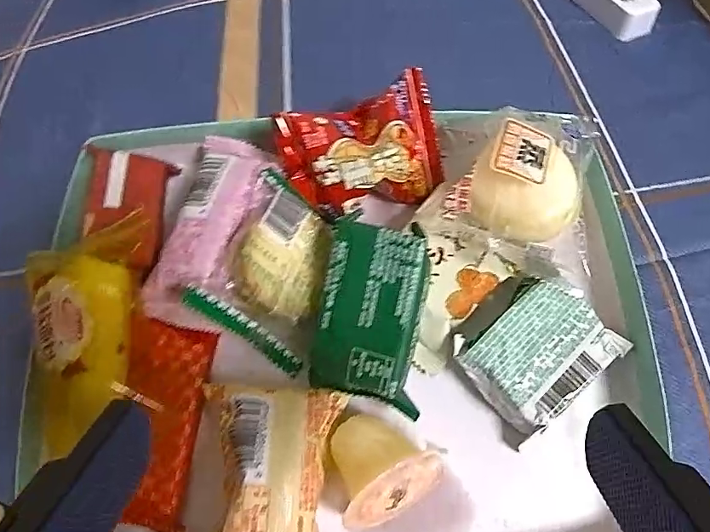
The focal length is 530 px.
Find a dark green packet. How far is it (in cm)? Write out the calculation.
Position in the image: (370, 307)
Opposite edges: (359, 395), (392, 229)
Apparent span = √((392 − 359)² + (395 − 229)²) = 169 px
Actual span ≈ 6.9 cm
Distance = focal length × actual span / apparent span = 530 × 6.9 / 169 = 21.6 cm
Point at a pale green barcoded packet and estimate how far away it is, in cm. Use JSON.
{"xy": [543, 350], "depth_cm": 21.3}
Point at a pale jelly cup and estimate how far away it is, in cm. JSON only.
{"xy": [386, 465], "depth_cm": 18.4}
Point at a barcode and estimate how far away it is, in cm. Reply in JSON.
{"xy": [252, 440], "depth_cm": 18.6}
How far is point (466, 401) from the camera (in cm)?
23.1
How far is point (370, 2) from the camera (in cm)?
37.0
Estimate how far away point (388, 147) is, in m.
0.24
